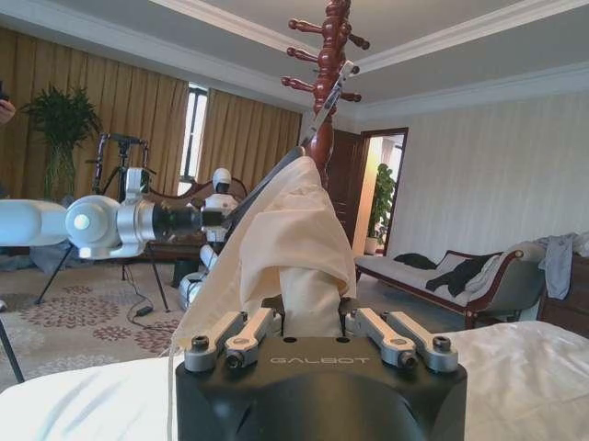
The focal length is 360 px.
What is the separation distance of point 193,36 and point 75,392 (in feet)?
13.283

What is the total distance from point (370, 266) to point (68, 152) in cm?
370.3

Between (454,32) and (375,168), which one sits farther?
(375,168)

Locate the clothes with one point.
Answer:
(290, 249)

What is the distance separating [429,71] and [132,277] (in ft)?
12.043

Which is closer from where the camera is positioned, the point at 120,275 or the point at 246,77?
the point at 120,275

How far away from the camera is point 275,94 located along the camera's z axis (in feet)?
16.419

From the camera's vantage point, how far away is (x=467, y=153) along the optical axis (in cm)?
406.4

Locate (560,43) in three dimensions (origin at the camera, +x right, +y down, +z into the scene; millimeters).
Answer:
(2142, -1427, 2832)

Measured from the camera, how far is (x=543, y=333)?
4.573ft

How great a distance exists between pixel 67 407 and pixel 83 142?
4462mm

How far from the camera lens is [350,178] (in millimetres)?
5593

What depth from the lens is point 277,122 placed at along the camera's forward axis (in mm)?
5716

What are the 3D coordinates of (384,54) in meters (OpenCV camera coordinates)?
(1.001, -1.808, 3.831)

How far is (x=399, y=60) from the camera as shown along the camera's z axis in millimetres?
3638

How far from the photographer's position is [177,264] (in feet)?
10.789

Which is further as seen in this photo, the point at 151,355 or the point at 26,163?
the point at 26,163

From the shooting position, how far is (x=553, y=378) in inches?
39.81
